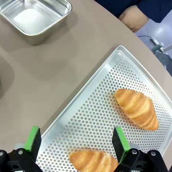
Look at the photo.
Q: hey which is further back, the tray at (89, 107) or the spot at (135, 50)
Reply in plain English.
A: Seen from the camera, of the tray at (89, 107) and the spot at (135, 50) the further one is the spot at (135, 50).
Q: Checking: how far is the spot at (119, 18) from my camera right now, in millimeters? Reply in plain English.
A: In camera coordinates, the spot at (119, 18) has a depth of 447 millimeters.
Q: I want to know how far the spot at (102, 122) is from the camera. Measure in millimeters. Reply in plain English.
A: Along the camera's viewing axis, the spot at (102, 122) is 275 millimeters out.
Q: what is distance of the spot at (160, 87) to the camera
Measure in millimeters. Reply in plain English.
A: From where the picture was taken, the spot at (160, 87) is about 323 millimeters away.
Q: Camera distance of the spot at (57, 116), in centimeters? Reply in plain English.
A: From where the picture was taken, the spot at (57, 116) is about 25.3 centimeters away.
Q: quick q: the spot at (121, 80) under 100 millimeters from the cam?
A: nope
